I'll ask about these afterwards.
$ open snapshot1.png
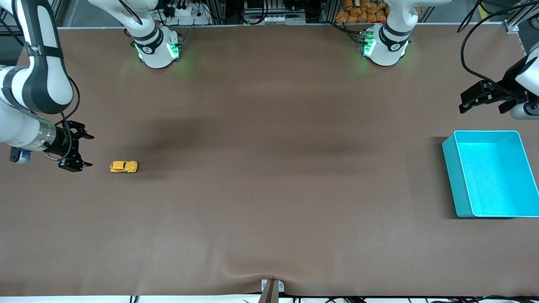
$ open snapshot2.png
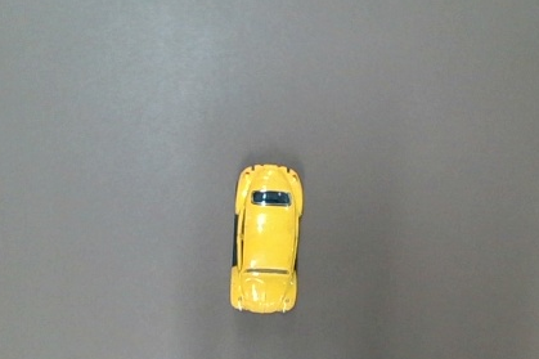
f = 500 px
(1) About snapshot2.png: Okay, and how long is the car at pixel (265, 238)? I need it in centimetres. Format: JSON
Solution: {"estimate_cm": 10.6}
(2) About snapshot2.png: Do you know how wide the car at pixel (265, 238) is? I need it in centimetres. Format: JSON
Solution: {"estimate_cm": 4.4}
